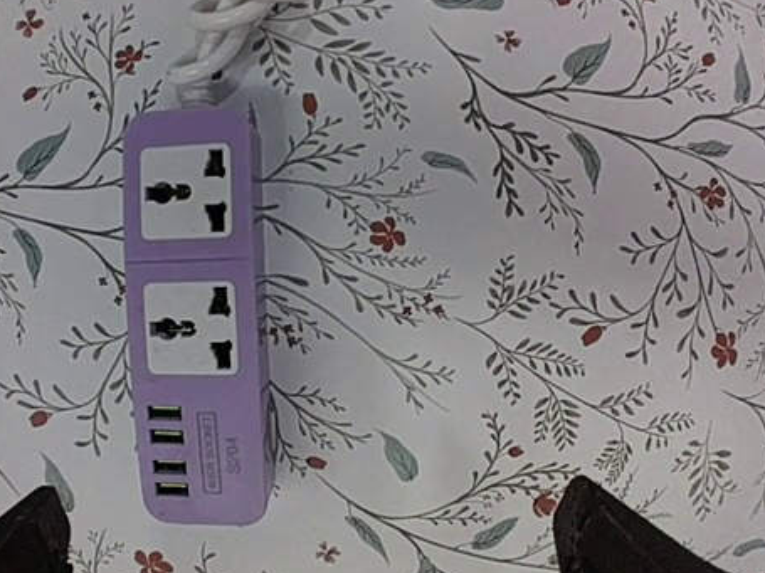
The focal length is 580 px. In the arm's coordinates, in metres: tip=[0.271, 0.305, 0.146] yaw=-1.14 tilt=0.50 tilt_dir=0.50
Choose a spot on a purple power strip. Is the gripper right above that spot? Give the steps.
Purple power strip: pixel (197, 308)
Going straight down, the gripper lands at: (322, 379)
Gap right in the image ≈ -0.044 m
Gap up in the image ≈ 0.032 m
Image right, in the arm's axes = (cos(yaw), sin(yaw)) = (cos(-1.14), sin(-1.14)) = (0.418, -0.909)
Image up, in the arm's axes = (-sin(yaw), cos(yaw)) = (0.909, 0.418)
Move = gap right × image right + gap up × image up = -0.044 × (0.418, -0.909) + 0.032 × (0.909, 0.418) = (0.011, 0.053) m
New position = tip + move = (0.271, 0.305) + (0.011, 0.053) = (0.282, 0.358) m
Length of the move = √(0.011² + 0.053²) = 0.054 m
Lined up (within 0.02 m)? 0.054 ≥ 0.02, so no
